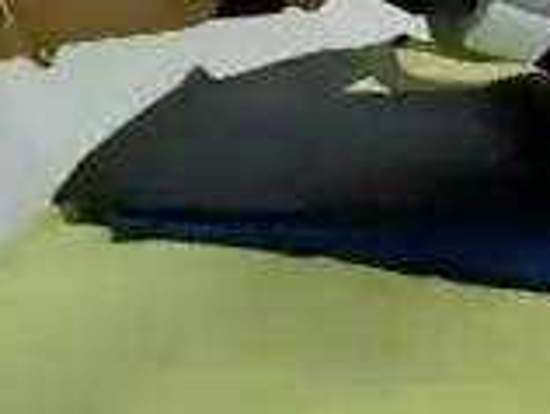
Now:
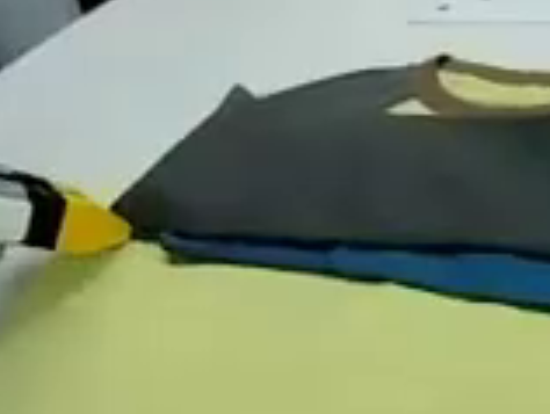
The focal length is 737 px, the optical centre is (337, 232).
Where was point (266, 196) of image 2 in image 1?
[214, 174]
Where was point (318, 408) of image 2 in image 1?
[245, 383]
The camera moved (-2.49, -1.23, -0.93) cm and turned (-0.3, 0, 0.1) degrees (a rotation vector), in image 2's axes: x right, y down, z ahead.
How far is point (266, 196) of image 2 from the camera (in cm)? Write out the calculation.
Match in image 1: (214, 174)
Lens distortion: small
With the camera's turn undone = (214, 174) rotated by (0.3, 0, -0.1) degrees = (214, 170)
Shift in x = 214 - 266 = -52 px
Pixels from centre = 214 - 337 = -123 px
Depth = (focal length * move right - pixels from centre * move ahead) / shift = (737 * (-2.49) - (-123) * (-0.93)) / (-52) = (-1835.13 - 114.39) / (-52) = -1949.52 / (-52) = 37.5 cm
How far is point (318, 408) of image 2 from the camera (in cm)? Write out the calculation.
Match in image 1: (245, 383)
Lens distortion: small
With the camera's turn undone = (245, 383) rotated by (0.3, 0, -0.1) degrees = (245, 379)
Shift in x = 245 - 318 = -73 px
Pixels from centre = 245 - 337 = -92 px
Depth = (focal length * move right - pixels from centre * move ahead) / shift = (737 * (-2.49) - (-92) * (-0.93)) / (-73) = (-1835.13 - 85.56) / (-73) = -1920.69 / (-73) = 26.3 cm
